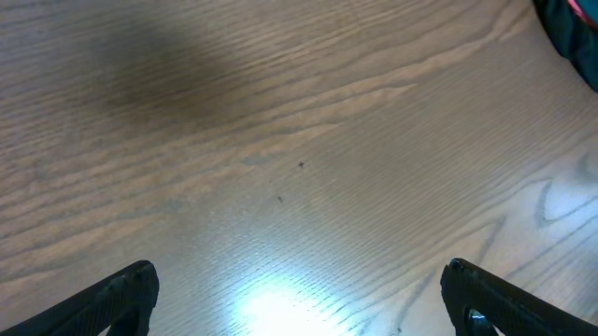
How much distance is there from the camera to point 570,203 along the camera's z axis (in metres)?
0.374

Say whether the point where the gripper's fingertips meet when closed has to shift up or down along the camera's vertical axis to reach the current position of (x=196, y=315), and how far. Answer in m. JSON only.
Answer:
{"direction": "down", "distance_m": 0.090}

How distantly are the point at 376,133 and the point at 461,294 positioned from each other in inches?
9.61

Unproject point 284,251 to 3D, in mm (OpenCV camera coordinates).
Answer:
(-16, 76, 279)

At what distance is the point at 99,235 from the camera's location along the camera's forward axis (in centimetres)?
24.3

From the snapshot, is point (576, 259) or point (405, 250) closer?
point (405, 250)

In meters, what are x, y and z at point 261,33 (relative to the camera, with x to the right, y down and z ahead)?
(-0.040, -0.133, 0.296)

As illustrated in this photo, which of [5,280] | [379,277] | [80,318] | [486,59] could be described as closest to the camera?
[80,318]

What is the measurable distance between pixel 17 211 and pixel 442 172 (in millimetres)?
387

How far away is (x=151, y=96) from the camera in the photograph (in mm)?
265

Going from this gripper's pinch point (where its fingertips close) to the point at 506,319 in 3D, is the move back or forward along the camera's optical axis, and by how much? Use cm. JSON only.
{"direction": "back", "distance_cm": 2.8}

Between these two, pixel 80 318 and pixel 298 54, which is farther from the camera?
pixel 298 54

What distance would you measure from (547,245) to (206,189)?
15.51 inches

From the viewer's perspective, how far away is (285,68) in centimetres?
29.9

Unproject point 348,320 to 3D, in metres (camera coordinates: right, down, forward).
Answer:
(0.044, 0.145, 0.287)

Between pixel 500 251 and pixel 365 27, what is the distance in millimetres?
292

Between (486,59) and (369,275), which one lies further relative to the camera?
(486,59)

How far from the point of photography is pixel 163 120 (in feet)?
0.868

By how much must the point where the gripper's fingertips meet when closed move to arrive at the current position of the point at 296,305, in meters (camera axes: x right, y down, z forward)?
(-0.003, 0.092, 0.181)

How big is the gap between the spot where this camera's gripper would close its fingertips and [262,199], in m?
0.187

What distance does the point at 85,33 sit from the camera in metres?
0.256

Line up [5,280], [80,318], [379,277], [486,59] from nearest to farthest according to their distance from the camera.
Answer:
[80,318]
[5,280]
[379,277]
[486,59]

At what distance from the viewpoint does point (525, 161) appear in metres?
0.364

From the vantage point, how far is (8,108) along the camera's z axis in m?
0.236

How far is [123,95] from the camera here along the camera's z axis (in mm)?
259

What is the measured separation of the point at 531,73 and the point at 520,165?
0.404 feet

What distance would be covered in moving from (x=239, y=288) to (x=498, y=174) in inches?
12.31
